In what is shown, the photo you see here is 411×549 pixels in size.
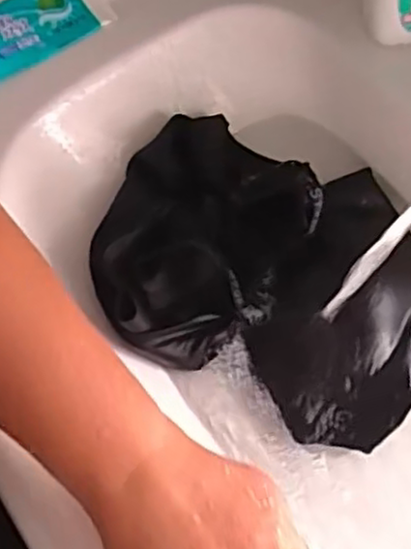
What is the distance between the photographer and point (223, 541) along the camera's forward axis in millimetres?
331

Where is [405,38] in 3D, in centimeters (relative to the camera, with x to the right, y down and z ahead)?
(14.2, -16.7, 49.5)

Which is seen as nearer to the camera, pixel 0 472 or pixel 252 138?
pixel 0 472

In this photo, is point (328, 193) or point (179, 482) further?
point (328, 193)

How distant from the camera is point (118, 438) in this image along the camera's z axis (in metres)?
0.332

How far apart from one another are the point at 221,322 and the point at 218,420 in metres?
0.063

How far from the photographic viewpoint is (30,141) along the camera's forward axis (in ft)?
1.621

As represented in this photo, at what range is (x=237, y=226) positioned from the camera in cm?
51.0

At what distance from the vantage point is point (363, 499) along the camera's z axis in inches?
18.58

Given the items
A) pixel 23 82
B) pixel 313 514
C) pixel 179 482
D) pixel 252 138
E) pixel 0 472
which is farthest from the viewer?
pixel 252 138

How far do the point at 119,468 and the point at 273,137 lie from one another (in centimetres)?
32.8

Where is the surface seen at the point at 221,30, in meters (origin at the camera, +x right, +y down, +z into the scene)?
(0.012, -0.185, 0.531)

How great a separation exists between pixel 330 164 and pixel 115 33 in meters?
0.201

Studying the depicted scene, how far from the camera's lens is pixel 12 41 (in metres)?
0.508

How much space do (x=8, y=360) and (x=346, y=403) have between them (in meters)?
0.247

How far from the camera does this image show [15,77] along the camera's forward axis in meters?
0.510

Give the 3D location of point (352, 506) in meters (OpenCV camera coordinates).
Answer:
(0.092, 0.143, 0.468)

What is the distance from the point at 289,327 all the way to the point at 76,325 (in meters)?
0.197

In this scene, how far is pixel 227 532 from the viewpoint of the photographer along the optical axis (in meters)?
0.333

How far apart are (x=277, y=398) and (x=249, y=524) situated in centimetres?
15.5

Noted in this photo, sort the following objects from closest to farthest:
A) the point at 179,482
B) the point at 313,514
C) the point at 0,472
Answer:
the point at 179,482 → the point at 0,472 → the point at 313,514

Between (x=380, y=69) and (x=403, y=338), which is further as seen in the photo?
(x=380, y=69)

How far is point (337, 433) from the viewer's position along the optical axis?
1.574ft
